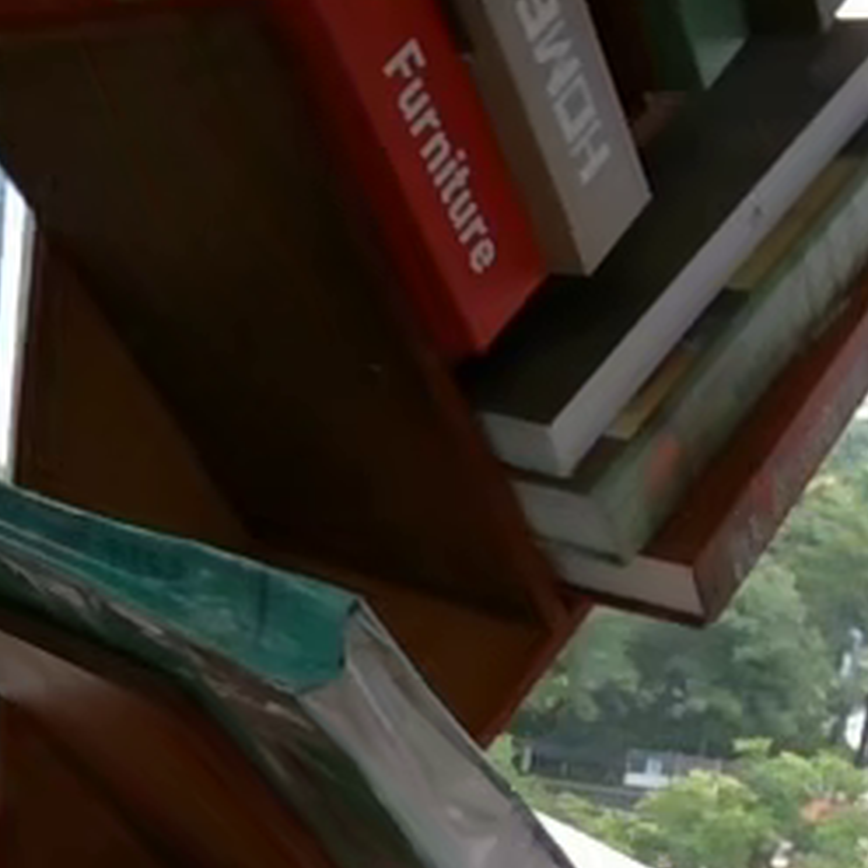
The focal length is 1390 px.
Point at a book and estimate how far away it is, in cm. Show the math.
Pixel: (750, 141)
Opposite edges: (495, 447), (849, 22)
Span in the image = sqrt((849 - 495)^2 + (447 - 22)^2) = 553 px
True span: about 14.9 cm
Depth = focal length * true span / span in the image = 1390 * 14.9 / 553 = 37.5 cm
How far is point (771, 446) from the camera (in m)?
0.354
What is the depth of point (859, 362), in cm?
36.7
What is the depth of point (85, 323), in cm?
43.2
